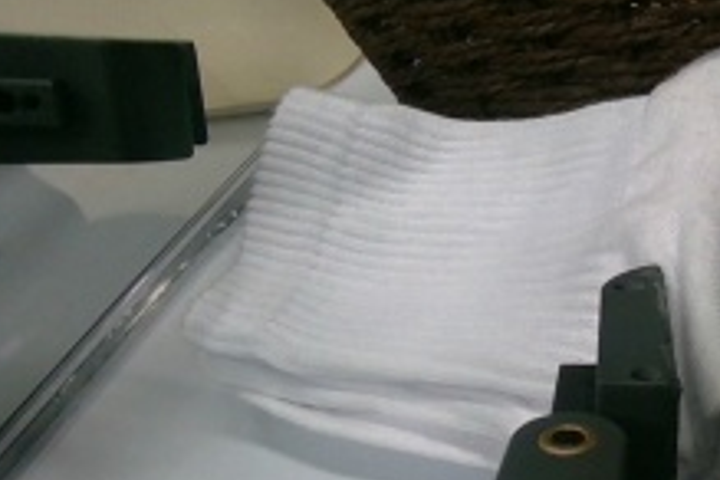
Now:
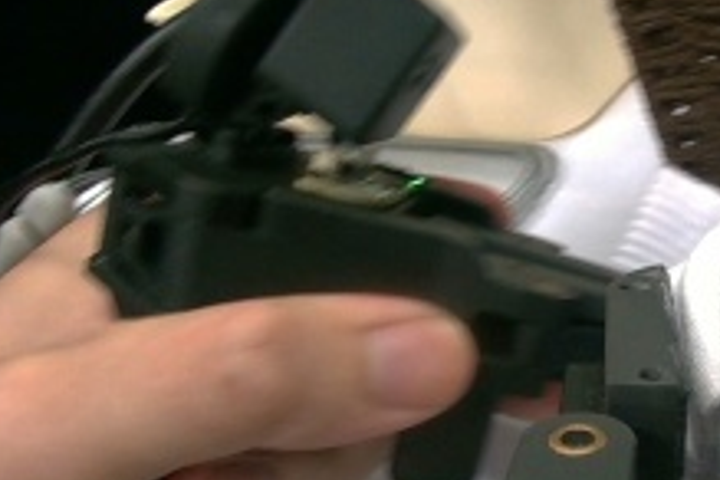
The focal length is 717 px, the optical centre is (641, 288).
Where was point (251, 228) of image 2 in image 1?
out of view
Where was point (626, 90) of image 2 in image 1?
hidden
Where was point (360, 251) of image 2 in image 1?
moved
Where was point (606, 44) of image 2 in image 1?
out of view
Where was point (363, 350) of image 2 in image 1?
out of view
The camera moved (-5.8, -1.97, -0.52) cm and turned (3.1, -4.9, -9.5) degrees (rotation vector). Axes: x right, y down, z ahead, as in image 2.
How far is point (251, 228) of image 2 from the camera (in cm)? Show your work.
Same point in image 1: out of view, so can't triangulate
Depth ≈ 13.4 cm
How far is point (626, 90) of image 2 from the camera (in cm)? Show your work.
Same point in image 1: hidden, so can't triangulate
Depth ≈ 34.0 cm
